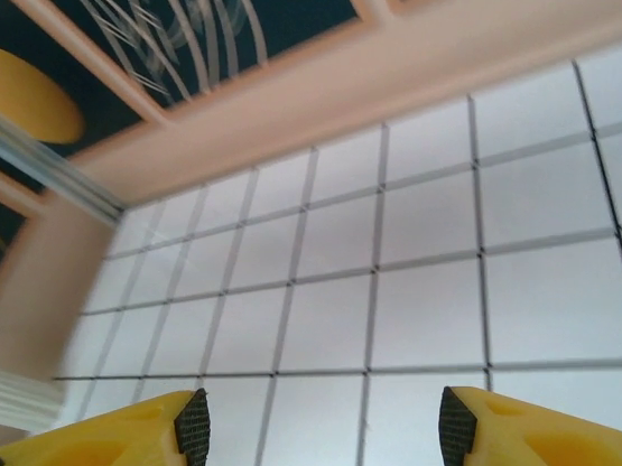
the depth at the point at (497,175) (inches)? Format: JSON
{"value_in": 16.2}

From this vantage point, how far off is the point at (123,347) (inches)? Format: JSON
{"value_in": 22.9}

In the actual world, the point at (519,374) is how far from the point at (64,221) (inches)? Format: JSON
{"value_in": 29.7}

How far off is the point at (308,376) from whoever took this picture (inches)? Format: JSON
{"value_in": 15.9}

